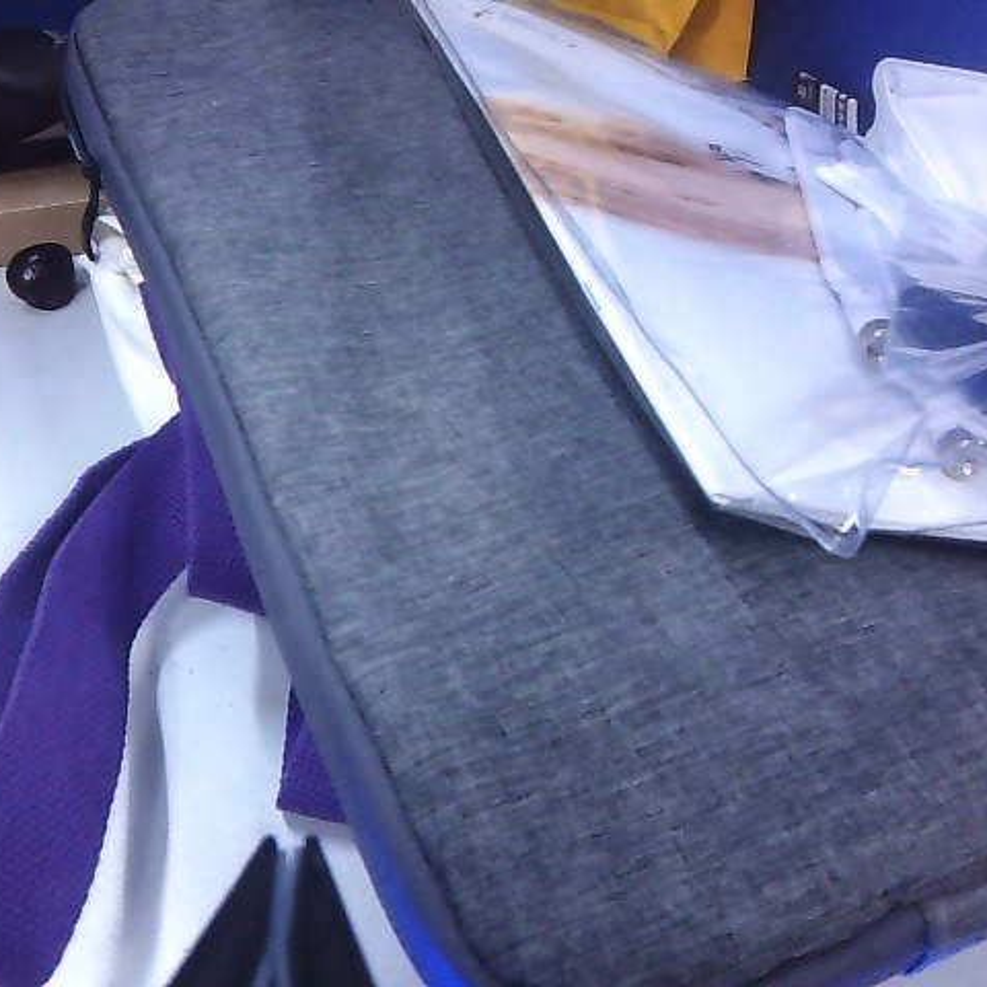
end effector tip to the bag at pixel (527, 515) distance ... 101 mm
